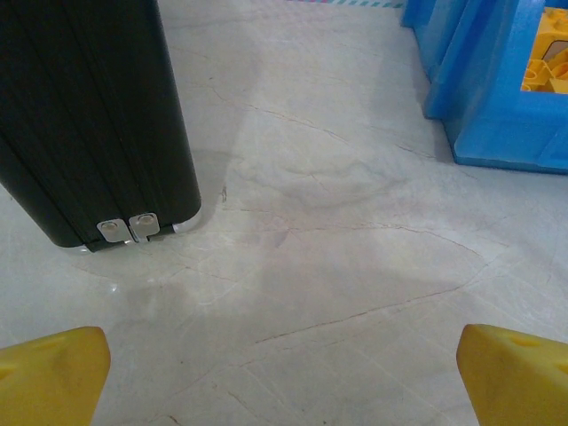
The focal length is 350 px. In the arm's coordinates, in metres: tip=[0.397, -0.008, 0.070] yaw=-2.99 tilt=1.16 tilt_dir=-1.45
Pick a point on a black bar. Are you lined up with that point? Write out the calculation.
Black bar: at (98, 115)
Going straight down, the gripper lands at: (274, 393)
Error right in the picture ≈ -0.055 m
Error up in the picture ≈ 0.056 m
Picture right, in the arm's axes = (cos(yaw), sin(yaw)) = (cos(-2.99), sin(-2.99)) = (-0.989, -0.151)
Picture up, in the arm's axes = (-sin(yaw), cos(yaw)) = (0.151, -0.989)
Move = error right · picture right + error up · picture up = -0.055 · (-0.989, -0.151) + 0.056 · (0.151, -0.989) = (0.063, -0.047) m
New position = tip + move = (0.397, -0.008) + (0.063, -0.047) = (0.460, -0.055) m
Length of the move = √(0.063² + (-0.047)²) = 0.079 m
Lined up (within 0.02 m)? 0.079 ≥ 0.02, so no
